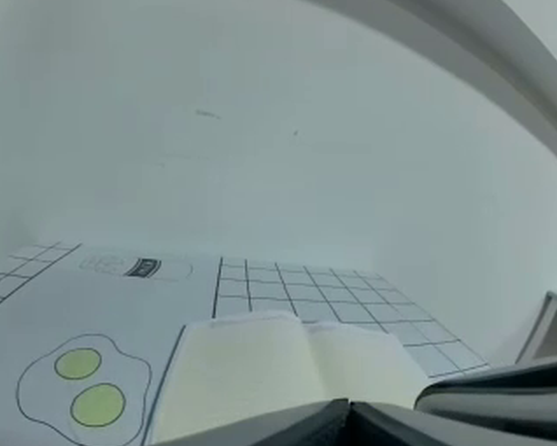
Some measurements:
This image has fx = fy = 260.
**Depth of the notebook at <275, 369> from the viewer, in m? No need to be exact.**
0.25 metres from the camera.

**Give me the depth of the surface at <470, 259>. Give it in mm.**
Roughly 704 millimetres from the viewpoint.

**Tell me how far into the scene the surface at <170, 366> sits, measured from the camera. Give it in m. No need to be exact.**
Its depth is about 0.24 metres.

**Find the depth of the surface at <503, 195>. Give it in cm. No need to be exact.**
Estimated at 67 centimetres.

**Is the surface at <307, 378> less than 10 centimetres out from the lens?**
no

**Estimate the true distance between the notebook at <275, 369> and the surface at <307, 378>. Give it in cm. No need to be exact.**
About 3 centimetres.

